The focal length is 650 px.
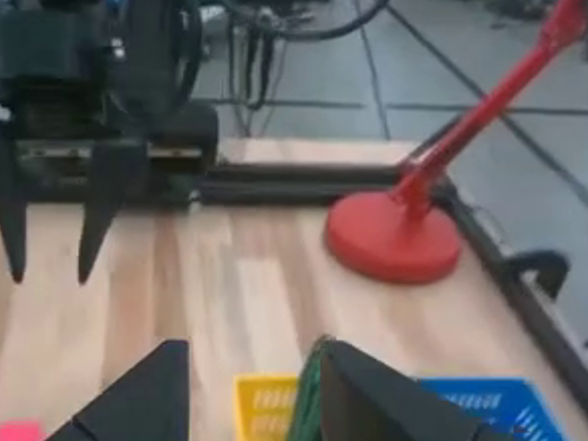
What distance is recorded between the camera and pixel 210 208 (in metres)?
0.772

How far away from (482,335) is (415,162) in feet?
0.632

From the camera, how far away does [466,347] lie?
63.5 centimetres

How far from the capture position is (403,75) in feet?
12.746

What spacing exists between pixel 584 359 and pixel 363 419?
59.3cm

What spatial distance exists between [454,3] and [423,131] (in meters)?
2.507

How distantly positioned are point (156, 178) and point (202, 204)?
0.064 metres

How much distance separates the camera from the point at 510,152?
3.277 m

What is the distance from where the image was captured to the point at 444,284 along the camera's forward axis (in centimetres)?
71.2

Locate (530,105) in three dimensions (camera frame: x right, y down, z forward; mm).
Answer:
(1252, -613, 3808)

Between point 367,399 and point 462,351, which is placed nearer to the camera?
point 367,399

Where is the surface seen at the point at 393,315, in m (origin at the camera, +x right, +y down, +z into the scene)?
(0.094, 0.093, 0.659)

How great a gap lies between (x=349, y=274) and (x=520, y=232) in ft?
6.995

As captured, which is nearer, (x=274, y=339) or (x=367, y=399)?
(x=367, y=399)

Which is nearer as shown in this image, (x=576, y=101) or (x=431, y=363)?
(x=431, y=363)

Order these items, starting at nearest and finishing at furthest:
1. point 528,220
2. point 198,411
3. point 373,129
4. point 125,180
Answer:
point 125,180 < point 198,411 < point 528,220 < point 373,129

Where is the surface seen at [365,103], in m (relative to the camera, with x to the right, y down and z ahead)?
(0.346, -0.591, 3.477)

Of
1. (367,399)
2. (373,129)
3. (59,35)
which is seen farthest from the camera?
(373,129)

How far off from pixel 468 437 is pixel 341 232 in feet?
2.115

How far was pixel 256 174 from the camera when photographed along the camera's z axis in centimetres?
82.9

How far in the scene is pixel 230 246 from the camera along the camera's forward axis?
0.714 m

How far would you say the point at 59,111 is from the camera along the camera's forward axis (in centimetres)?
35.9

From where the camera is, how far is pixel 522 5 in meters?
5.166
